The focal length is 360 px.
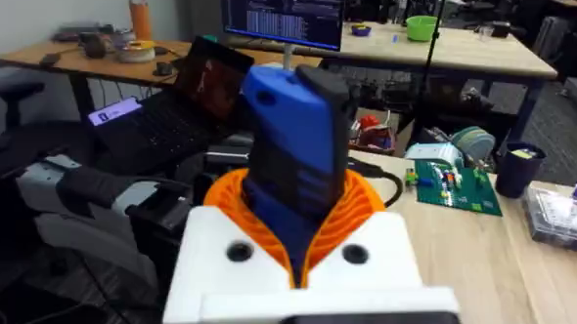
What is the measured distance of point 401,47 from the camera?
214.7 centimetres

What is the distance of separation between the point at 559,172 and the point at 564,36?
2900 mm

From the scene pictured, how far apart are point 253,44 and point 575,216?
1.60m

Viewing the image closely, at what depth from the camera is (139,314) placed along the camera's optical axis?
131.6 cm

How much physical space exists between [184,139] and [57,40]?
4.883ft

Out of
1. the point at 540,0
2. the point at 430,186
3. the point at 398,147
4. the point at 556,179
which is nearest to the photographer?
the point at 430,186

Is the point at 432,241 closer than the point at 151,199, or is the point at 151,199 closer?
the point at 151,199

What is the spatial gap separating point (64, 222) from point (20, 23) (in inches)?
69.48

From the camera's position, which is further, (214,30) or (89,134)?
(214,30)

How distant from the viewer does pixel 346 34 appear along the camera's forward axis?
7.724 feet

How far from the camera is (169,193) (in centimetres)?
40.6

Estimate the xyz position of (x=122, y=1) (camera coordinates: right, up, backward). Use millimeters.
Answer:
(-1072, 1043, -2287)

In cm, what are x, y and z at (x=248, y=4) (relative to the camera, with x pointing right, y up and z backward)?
(-16.4, 65.6, -147.0)

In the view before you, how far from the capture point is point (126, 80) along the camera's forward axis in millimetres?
1463

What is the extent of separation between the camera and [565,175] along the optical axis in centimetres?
244.7

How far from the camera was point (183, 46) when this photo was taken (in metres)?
1.83

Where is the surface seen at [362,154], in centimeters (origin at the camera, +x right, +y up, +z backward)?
(20.3, 2.1, -98.6)

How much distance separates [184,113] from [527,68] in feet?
6.09

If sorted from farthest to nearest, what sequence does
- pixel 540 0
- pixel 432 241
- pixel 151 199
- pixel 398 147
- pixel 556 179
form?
1. pixel 540 0
2. pixel 556 179
3. pixel 398 147
4. pixel 432 241
5. pixel 151 199

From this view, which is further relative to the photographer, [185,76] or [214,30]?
[214,30]

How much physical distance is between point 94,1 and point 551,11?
18.967 ft

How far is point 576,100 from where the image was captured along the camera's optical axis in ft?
11.90

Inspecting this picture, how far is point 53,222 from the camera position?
448mm
